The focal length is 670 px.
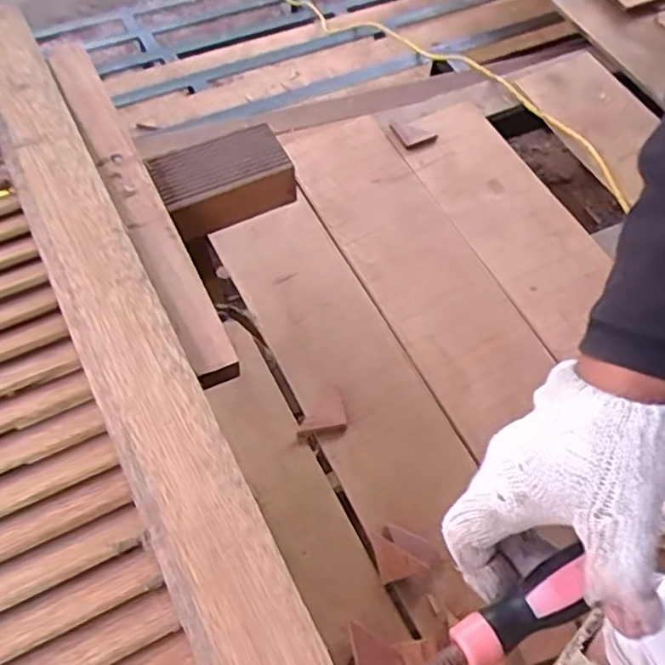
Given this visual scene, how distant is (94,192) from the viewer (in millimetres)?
498

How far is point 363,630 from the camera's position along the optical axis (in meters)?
0.81

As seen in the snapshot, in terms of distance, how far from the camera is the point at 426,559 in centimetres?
85.3

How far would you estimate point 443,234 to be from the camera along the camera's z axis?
1.13 m

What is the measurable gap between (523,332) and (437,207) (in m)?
0.27

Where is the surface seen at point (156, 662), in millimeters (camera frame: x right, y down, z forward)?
(-91, 170, 348)

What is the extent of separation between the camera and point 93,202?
19.50 inches

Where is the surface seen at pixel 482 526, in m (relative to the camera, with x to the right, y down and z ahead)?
(0.077, 0.100, 0.346)

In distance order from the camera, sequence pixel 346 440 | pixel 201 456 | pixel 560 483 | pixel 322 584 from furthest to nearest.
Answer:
1. pixel 346 440
2. pixel 322 584
3. pixel 201 456
4. pixel 560 483

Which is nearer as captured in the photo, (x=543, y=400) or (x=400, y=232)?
(x=543, y=400)

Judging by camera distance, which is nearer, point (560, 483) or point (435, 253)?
point (560, 483)

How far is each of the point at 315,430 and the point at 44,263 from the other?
52.5cm

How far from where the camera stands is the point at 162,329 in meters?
0.44

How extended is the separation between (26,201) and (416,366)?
0.64 m

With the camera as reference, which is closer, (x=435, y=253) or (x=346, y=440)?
(x=346, y=440)

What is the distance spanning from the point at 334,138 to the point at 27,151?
32.23 inches

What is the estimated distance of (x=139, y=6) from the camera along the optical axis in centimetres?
240.1

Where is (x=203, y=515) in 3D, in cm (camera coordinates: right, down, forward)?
(-7.2, 10.2, 37.6)

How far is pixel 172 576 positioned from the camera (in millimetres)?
356

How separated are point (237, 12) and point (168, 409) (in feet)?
7.34

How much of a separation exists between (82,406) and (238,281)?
0.67 meters

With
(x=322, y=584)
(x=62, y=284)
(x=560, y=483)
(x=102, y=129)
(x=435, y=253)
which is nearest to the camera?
(x=560, y=483)

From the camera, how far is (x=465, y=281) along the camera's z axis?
3.581 feet
